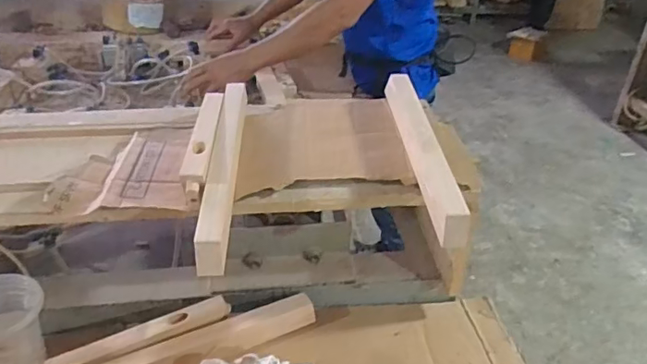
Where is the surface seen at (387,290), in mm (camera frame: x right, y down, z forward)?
(111, 188, 919)

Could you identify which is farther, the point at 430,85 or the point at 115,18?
the point at 115,18

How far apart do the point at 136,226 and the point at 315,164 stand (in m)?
1.729

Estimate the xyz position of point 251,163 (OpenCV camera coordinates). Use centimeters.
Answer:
(-10.9, -2.9, 80.4)

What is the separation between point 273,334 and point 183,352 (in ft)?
0.458

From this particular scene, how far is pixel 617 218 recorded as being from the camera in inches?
97.53

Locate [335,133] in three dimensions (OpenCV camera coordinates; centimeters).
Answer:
(1.9, -8.1, 88.3)

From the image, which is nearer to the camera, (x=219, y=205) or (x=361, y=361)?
(x=219, y=205)

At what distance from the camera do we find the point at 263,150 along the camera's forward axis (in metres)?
0.837

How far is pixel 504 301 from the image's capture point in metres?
1.965

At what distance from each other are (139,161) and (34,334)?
0.284 metres

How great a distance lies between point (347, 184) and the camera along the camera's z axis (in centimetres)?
77.7

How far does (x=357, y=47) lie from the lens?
150.9 cm

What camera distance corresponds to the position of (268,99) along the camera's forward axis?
4.597ft

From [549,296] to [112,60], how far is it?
175.8 cm

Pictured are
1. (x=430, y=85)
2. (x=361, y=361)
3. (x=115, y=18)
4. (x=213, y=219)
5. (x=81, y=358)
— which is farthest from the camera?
(x=115, y=18)

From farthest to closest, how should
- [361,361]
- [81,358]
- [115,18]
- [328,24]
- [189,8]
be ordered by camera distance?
[189,8]
[115,18]
[328,24]
[361,361]
[81,358]

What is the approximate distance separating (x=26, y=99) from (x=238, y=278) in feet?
3.038

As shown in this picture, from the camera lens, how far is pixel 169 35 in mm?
1744

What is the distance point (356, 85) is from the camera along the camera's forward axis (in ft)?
5.222

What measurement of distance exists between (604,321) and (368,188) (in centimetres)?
158.0

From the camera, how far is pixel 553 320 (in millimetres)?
1889

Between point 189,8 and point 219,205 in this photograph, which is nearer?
point 219,205
